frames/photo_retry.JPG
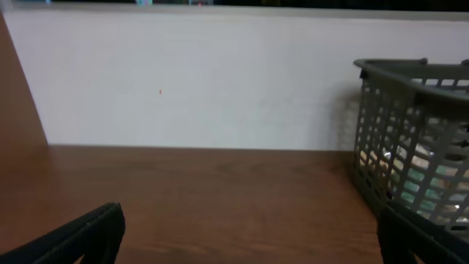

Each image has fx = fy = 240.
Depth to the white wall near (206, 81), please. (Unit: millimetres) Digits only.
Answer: 629
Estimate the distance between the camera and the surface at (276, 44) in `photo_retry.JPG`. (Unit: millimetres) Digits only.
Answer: 589
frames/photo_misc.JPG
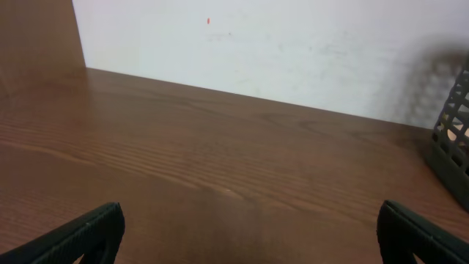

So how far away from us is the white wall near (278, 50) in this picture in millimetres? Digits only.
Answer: 558
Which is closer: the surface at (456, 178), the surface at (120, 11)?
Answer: surface at (456, 178)
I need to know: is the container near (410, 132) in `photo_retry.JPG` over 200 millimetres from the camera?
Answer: yep
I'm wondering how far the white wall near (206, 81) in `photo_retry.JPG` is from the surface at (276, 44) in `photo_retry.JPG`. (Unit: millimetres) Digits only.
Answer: 201
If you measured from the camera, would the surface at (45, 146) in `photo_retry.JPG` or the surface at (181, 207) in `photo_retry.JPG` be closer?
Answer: surface at (181, 207) in `photo_retry.JPG`
